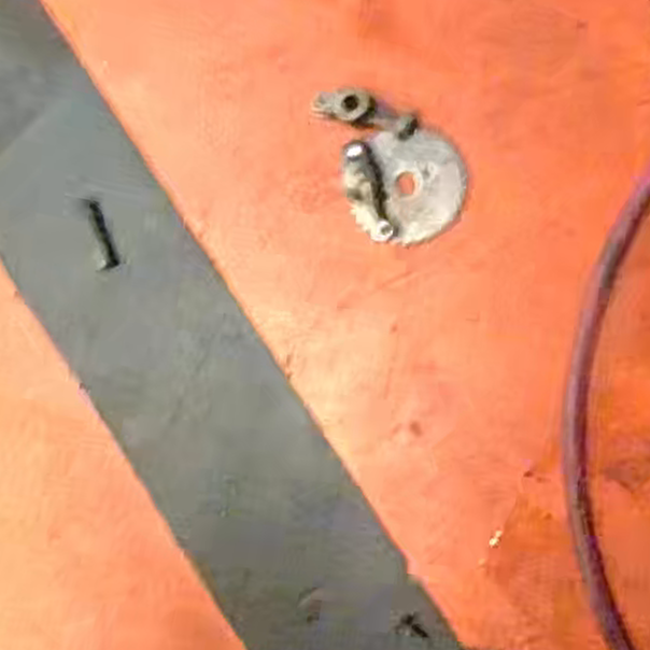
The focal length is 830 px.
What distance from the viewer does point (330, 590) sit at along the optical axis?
0.446 meters

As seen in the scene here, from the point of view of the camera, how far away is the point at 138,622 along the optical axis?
1.528ft

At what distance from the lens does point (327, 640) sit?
44.7cm

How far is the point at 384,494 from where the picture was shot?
17.19 inches

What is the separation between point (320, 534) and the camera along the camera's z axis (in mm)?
445

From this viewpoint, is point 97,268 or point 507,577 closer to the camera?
point 507,577

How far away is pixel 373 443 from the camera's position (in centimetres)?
43.9

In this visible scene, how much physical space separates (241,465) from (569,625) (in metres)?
0.189

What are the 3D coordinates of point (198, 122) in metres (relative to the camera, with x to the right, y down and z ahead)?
(-0.066, -0.109, 0.456)

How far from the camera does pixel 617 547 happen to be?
410 millimetres

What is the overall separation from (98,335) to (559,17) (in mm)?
299

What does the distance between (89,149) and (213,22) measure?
0.095 meters

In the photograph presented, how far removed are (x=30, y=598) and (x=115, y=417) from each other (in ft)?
0.349

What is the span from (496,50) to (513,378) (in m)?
0.174

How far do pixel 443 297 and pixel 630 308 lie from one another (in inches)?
3.78

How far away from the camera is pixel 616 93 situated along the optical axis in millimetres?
417

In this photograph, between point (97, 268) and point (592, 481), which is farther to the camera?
point (97, 268)

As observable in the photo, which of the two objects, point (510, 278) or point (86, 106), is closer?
point (510, 278)

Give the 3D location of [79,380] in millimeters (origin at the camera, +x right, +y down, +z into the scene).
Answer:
(-130, 29, 473)

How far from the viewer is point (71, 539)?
0.471m

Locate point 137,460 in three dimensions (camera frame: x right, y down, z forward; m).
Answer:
(-0.098, 0.072, 0.465)
